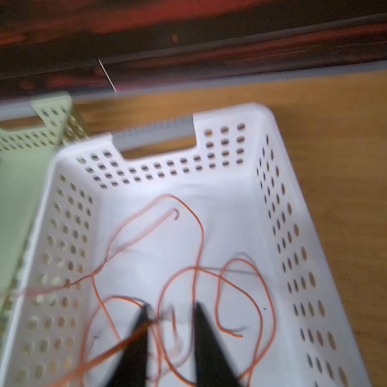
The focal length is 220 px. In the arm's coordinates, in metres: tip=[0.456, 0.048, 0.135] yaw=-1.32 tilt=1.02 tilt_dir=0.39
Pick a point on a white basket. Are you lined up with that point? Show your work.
White basket: pixel (285, 234)
Where the gripper would land, going straight down: (195, 320)
Error right in the picture ~ 0.077 m
Error up in the picture ~ 0.052 m
Picture right, in the arm's axes = (cos(yaw), sin(yaw)) = (cos(-1.32), sin(-1.32)) = (0.248, -0.969)
Picture up, in the arm's axes = (-sin(yaw), cos(yaw)) = (0.969, 0.248)
Move = error right * picture right + error up * picture up = 0.077 * (0.248, -0.969) + 0.052 * (0.969, 0.248) = (0.069, -0.062) m
Target = tip + move = (0.456, 0.048) + (0.069, -0.062) = (0.525, -0.014) m
Distance to move = sqrt(0.069**2 + (-0.062)**2) = 0.093 m
Lined up (within 0.02 m)? 0.093 >= 0.02, so no
